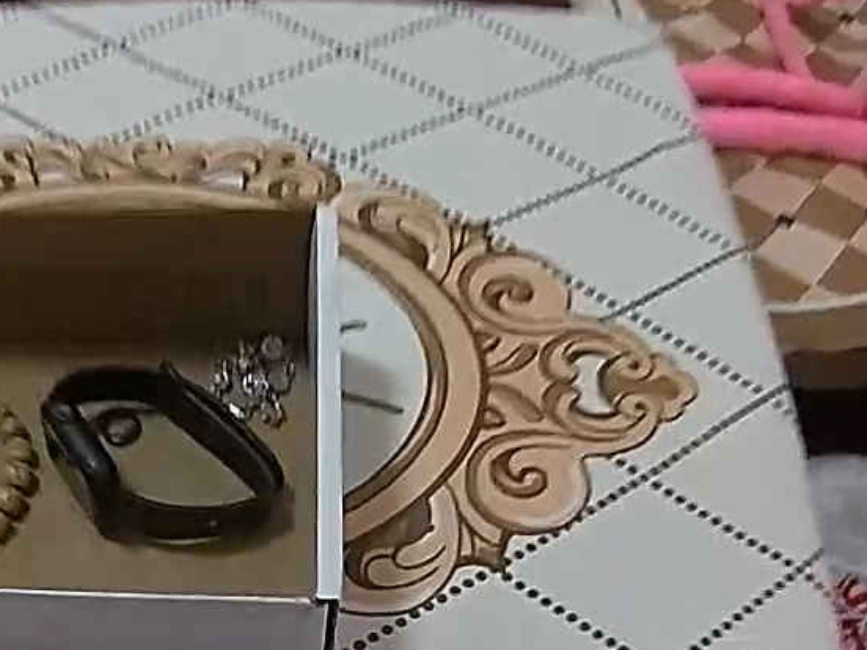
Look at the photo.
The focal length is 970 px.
**If someone looks at a mirrored copy of this photo, which side, right or left, should they search for the white cardboard box at (x=184, y=608)? Answer in JSON.**
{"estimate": "right"}

**If I poke the black wristband on its right side, will it slide toward the centre of the photo? Answer in JSON.**
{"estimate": "no"}

